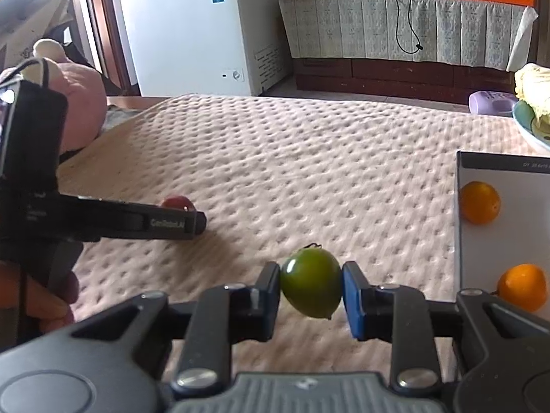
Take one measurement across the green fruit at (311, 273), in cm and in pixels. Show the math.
Real span ~ 2.7 cm
Edge pixels: (311, 245), (311, 317)
Apparent span = 317 - 245 = 72 px
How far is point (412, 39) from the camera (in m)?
1.553
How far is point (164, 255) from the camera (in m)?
0.286
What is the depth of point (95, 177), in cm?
40.7
